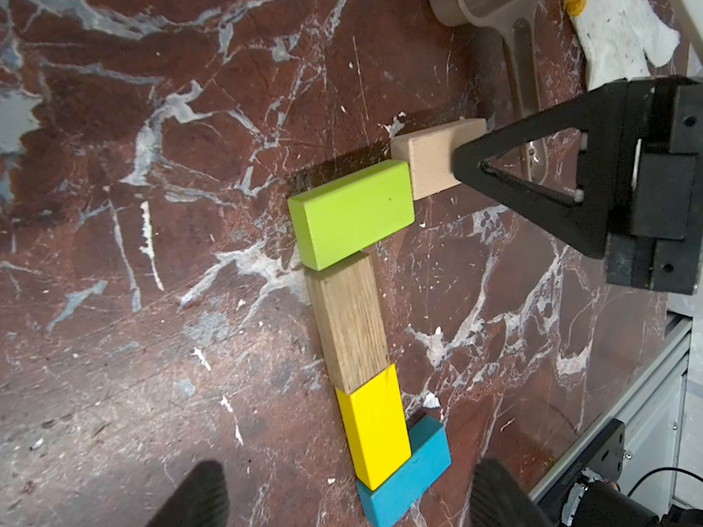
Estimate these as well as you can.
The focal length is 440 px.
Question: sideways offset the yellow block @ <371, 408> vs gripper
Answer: It comes to 1.2 centimetres to the right.

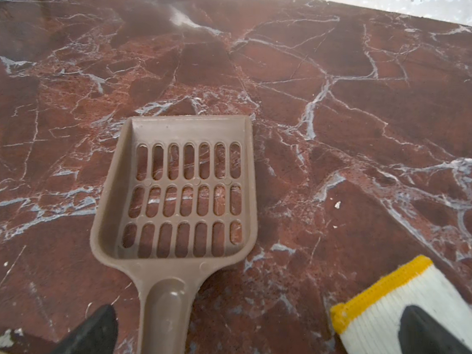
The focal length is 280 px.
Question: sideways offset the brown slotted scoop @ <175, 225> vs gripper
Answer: It comes to 5.2 centimetres to the left.

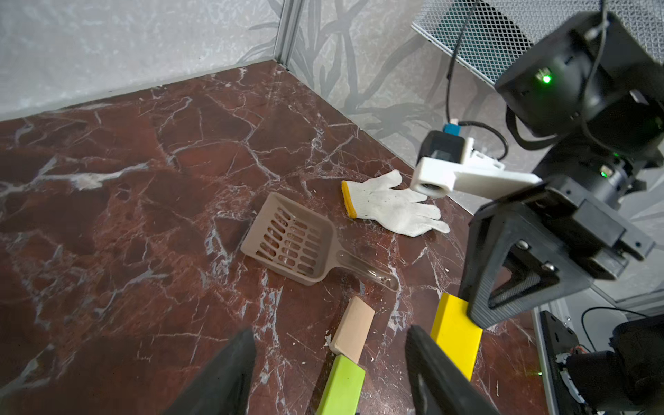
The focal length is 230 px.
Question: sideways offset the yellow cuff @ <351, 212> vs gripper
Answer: It comes to 3.3 centimetres to the right.

